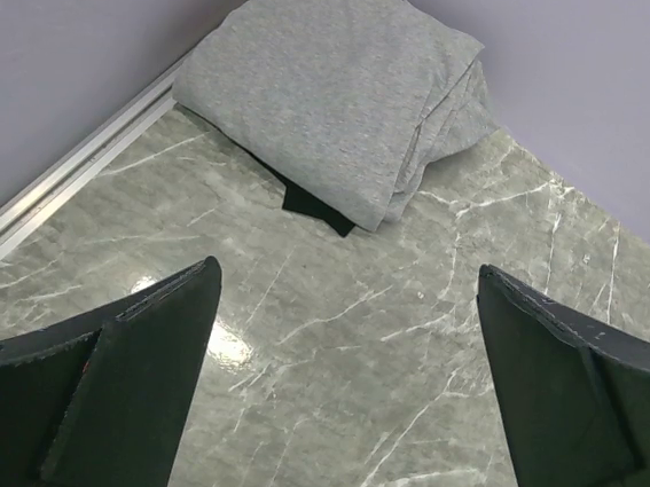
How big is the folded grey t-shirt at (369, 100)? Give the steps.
Real size: about 26.7 cm
Endpoints: (233, 10), (450, 154)
Size in the image = sqrt((450 - 233)^2 + (154 - 10)^2) = 260 px
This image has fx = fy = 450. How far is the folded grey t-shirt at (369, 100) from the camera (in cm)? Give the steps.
Depth = focal length * real size / size in the image = 450 * 26.7 / 260 = 46.2 cm
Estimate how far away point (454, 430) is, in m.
0.441
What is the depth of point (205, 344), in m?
0.138
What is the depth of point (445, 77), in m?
0.474
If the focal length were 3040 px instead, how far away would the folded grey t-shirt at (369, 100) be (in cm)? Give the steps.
Depth = focal length * real size / size in the image = 3040 * 26.7 / 260 = 312.2 cm
